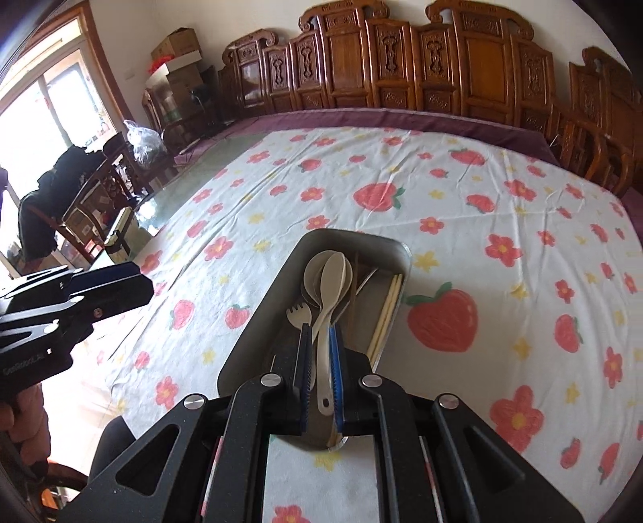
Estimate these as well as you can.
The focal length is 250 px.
[request] Range to the surface at x=481, y=125?
[reply] approximately 74.0 cm
[request] does the surface at x=351, y=91 exceed 70 cm in distance from the camera
[reply] yes
[request] Say whether the surface at x=343, y=151 sits closer to the lens than the surface at x=271, y=111 does.
[reply] yes
[request] camera to the surface at x=186, y=282 distance pls
[reply] approximately 35.7 cm
[request] Depth reading at the surface at x=295, y=205?
[reply] approximately 41.1 cm
